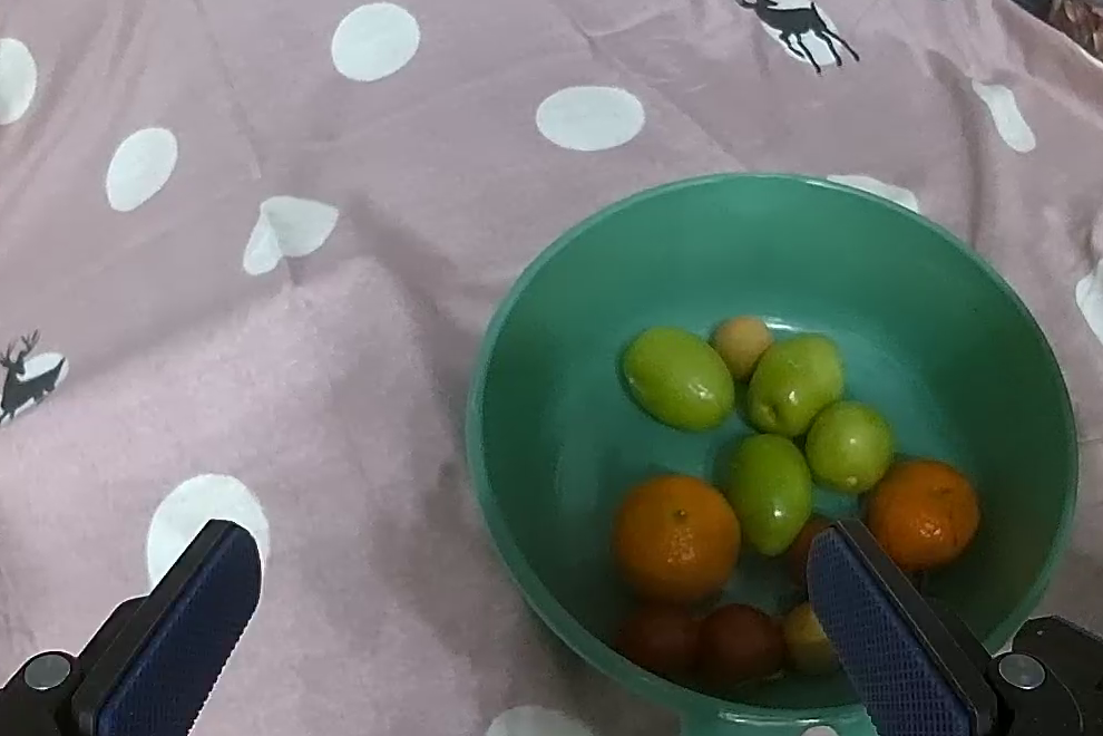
Stitching this image onto the right end of a panorama, would the green bowl @ (935, 339) sit nearer the stitch line than the far edge?
no
Between the green bowl @ (935, 339) and the image centre, which has the smaller pixel x-coordinate, the object or the centre?
the centre
